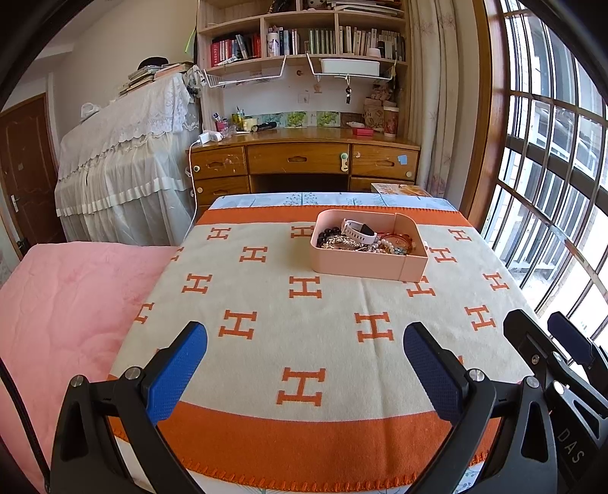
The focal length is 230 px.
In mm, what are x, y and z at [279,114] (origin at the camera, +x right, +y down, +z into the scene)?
(-154, -963, 1354)

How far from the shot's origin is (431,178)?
98.8 centimetres

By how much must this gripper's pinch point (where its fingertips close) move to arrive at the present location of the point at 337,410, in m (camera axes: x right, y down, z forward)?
(0.036, 0.119, 0.066)

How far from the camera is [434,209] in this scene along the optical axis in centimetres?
52.6

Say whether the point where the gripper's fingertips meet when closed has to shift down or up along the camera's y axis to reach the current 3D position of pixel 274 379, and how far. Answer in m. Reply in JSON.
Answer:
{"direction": "down", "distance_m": 0.097}

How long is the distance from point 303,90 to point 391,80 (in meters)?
0.573

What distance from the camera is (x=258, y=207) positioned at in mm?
553

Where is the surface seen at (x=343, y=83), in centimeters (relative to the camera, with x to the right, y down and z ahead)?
(26.3, -112.3, 118.1)

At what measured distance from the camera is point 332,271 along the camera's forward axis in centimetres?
35.5

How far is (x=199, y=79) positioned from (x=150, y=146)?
1.520 feet

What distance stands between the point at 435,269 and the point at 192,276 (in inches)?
16.30

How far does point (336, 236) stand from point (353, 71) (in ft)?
3.496

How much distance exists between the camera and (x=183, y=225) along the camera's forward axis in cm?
123.5

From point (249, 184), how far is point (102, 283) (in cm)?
83.8

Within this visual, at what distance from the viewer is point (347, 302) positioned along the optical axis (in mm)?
313

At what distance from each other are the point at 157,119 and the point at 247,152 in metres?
0.619

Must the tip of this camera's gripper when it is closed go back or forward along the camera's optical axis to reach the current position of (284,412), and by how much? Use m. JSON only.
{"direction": "forward", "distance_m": 0.068}

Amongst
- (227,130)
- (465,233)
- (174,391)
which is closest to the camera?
(174,391)

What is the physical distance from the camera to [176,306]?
0.313 metres

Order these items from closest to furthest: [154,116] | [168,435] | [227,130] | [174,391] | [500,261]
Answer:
[174,391] → [168,435] → [500,261] → [154,116] → [227,130]

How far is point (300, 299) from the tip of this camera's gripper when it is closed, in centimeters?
19.1

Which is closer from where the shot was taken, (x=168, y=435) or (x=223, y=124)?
(x=168, y=435)

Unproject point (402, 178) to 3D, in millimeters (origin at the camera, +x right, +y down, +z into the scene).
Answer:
(493, -394, 1030)

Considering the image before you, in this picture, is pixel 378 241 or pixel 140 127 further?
pixel 140 127

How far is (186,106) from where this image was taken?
101.3 centimetres

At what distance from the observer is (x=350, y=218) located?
43.1 centimetres

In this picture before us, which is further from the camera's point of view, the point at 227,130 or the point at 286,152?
the point at 227,130
